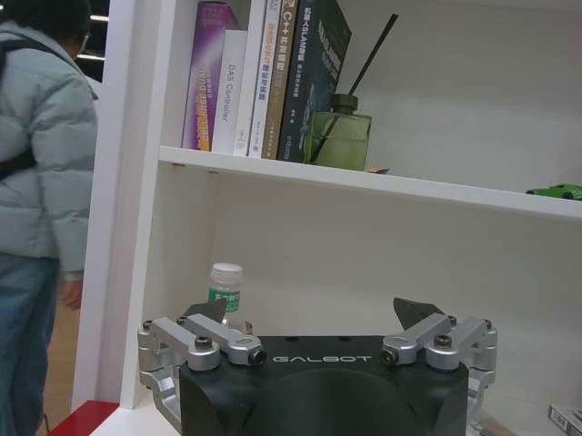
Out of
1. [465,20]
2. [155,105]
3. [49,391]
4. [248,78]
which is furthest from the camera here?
[49,391]

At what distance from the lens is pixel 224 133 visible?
480mm

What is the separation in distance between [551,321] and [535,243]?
5.47 inches

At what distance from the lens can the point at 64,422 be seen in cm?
64.4

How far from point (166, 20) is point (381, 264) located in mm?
496

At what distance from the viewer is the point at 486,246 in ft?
2.04

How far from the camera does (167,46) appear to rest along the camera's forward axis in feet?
1.38

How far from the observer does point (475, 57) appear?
0.60 m

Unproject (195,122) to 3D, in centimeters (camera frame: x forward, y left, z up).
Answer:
(48.5, 13.1, 13.6)

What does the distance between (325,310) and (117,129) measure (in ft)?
1.73

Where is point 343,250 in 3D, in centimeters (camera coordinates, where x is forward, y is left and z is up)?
(65.1, -9.4, -5.1)

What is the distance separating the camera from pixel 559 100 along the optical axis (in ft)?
1.93

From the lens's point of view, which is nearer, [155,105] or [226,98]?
[155,105]

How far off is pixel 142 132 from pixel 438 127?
1.796 feet

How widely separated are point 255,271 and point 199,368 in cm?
55.3

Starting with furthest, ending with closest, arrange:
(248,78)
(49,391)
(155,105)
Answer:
(49,391) → (248,78) → (155,105)

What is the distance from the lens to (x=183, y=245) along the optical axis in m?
0.55

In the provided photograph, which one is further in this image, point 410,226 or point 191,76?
point 410,226

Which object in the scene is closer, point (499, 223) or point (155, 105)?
point (155, 105)

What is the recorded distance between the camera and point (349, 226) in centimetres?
64.7

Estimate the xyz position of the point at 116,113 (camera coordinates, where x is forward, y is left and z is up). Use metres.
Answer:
(0.687, 0.336, 0.209)

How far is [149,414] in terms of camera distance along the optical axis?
0.46 meters

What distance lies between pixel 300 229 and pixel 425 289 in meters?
0.25
